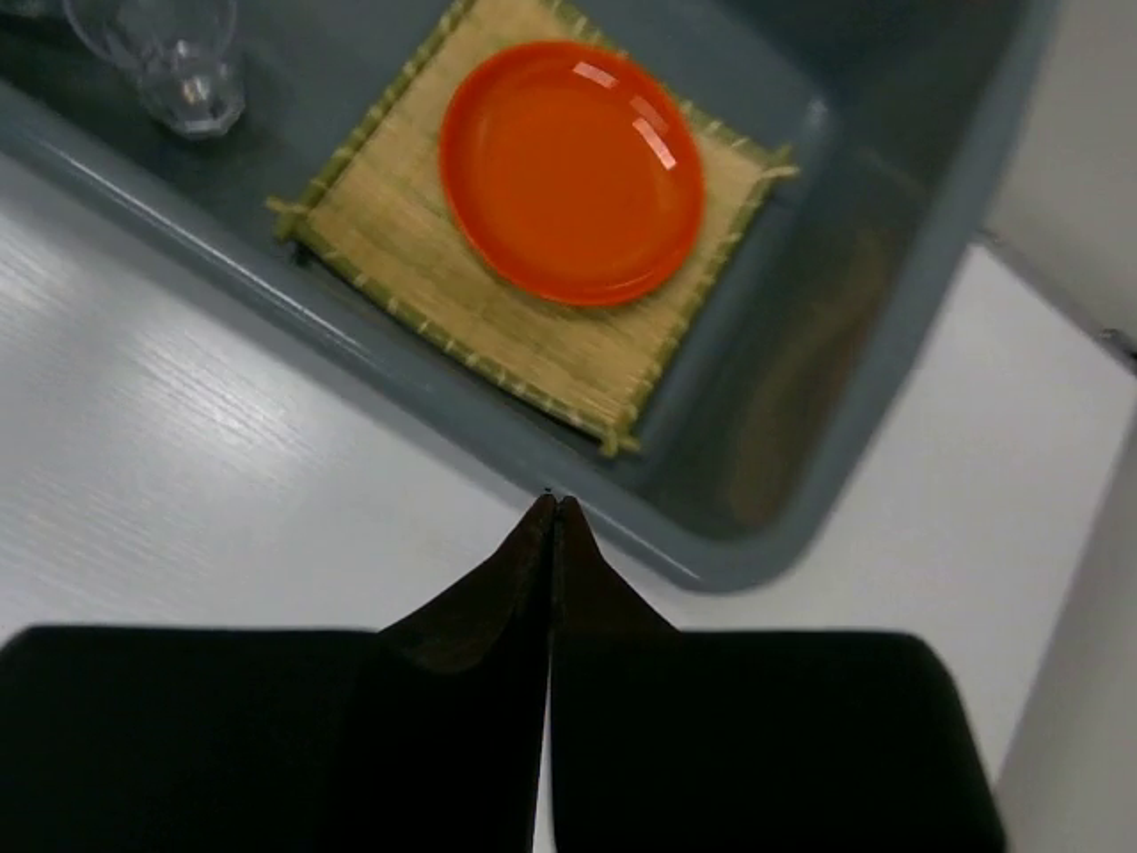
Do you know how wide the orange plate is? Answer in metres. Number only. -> 0.16
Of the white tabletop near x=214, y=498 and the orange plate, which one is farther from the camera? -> orange plate
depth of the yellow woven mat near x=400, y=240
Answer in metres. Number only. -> 0.37
